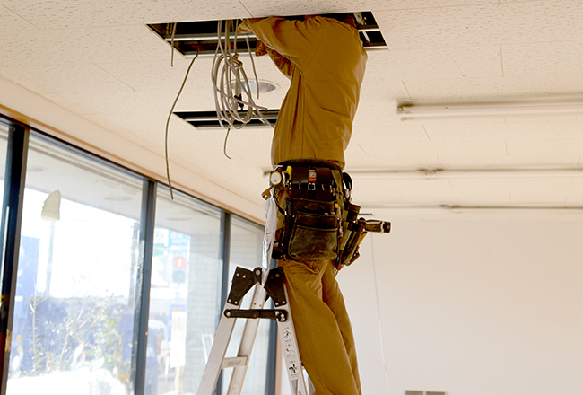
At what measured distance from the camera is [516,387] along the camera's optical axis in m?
6.07

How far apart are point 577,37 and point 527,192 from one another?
9.80 ft

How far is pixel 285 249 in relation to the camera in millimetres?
1687

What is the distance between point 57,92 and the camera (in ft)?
10.1

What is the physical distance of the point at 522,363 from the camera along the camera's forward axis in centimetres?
611

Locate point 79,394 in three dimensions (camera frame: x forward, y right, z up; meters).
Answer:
(3.50, -1.27, -1.18)

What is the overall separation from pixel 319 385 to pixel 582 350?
544cm

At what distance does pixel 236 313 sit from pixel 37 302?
197 centimetres

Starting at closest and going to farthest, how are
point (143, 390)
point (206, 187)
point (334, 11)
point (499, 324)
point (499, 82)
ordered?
point (334, 11)
point (499, 82)
point (143, 390)
point (206, 187)
point (499, 324)

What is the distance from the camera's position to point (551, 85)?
2.79 meters

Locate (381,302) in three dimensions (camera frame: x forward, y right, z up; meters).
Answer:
(6.66, 1.03, -1.20)

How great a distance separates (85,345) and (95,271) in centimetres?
45

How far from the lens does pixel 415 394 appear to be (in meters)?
6.31

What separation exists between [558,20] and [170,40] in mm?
1511

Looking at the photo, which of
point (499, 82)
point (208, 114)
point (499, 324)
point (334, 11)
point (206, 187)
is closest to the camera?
point (334, 11)

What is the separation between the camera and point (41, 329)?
3.19 meters

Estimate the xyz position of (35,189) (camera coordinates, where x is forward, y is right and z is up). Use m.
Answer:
(3.17, -1.39, 0.04)

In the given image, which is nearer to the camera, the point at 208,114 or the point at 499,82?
the point at 499,82

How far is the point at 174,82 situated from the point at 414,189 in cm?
285

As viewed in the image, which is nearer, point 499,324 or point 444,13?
point 444,13

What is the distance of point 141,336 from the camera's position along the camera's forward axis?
413 centimetres

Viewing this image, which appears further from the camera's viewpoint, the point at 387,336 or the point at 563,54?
the point at 387,336

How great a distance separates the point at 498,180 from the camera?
466cm
